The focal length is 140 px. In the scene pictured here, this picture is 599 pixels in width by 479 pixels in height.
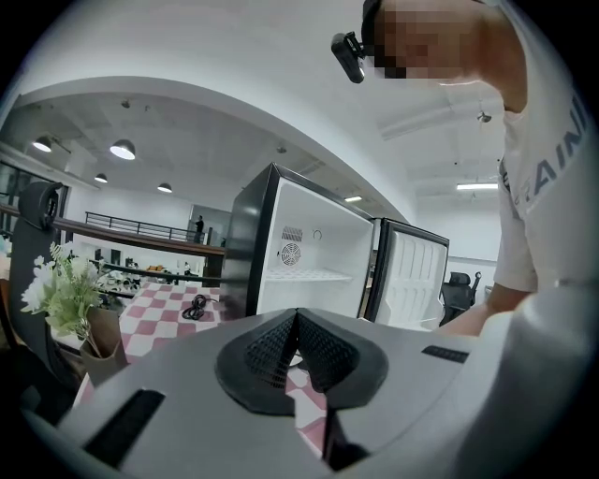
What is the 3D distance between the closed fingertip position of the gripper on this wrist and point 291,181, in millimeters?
221

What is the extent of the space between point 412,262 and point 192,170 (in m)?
5.082

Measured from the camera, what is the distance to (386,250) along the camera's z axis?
416 mm

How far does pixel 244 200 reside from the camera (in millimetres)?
333

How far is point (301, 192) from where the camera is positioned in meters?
0.284

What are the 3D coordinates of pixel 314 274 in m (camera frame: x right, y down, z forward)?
(0.054, 0.104, 0.422)

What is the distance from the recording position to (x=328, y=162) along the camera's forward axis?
1.548 m

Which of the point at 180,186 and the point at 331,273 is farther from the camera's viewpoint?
the point at 180,186

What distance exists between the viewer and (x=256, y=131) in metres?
2.148

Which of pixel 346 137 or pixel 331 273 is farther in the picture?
pixel 346 137

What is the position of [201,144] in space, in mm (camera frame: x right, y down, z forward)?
(-2055, -2097, 2396)

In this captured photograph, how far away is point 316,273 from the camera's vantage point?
17.83 inches

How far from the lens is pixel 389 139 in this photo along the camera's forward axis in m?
2.100

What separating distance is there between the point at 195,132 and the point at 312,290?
3.436 meters

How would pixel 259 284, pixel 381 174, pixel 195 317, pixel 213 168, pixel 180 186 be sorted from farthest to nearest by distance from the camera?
pixel 180 186 > pixel 213 168 > pixel 381 174 > pixel 195 317 > pixel 259 284

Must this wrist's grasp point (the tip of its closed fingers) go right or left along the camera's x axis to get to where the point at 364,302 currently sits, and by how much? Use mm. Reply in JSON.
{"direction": "right", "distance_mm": 236}

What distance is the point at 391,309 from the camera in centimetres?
42.7

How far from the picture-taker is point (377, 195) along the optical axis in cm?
215.3

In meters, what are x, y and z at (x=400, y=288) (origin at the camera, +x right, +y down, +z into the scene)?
(0.377, 0.175, 0.432)

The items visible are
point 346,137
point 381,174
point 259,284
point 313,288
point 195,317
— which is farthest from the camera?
point 381,174

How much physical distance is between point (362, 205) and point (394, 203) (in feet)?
6.369

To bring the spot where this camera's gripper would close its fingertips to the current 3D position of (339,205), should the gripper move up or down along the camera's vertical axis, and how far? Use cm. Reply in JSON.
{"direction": "up", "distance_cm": 14.1}

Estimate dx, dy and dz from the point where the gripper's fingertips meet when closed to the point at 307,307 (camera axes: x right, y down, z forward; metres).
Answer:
(0.042, 0.243, 0.481)

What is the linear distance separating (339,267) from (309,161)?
10.116 feet

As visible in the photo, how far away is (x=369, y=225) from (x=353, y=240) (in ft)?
0.263

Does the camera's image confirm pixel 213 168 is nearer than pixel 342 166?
No

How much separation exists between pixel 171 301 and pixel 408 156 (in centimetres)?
413.8
